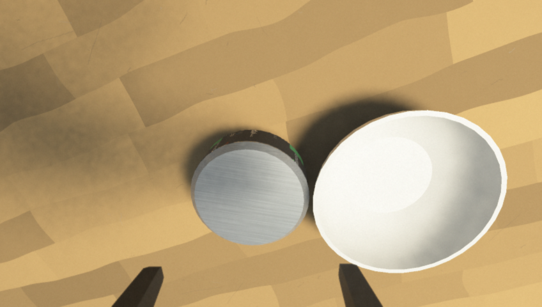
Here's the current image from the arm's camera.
what is distance of the spot at pixel (x=222, y=79) to the camera
Use centimeters. 19.9 cm
Looking at this photo, what's the depth of the bowl located at (x=409, y=190), in centimeters? 22.0 cm
Measure the straight-line distance from the can located at (x=251, y=188) to the bowl located at (x=409, y=190). Use centimeters. 12.6 cm
